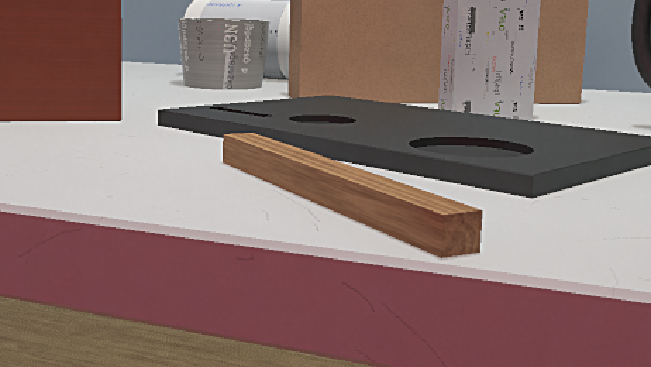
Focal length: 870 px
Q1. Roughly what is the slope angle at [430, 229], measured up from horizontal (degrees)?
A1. 90

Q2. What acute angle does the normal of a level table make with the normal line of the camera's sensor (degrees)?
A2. 78

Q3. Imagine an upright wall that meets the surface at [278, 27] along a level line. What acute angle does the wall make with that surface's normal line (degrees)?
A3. 69

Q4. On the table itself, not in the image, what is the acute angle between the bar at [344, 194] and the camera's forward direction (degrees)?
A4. 30

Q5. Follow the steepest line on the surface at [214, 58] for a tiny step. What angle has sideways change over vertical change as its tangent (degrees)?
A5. 6

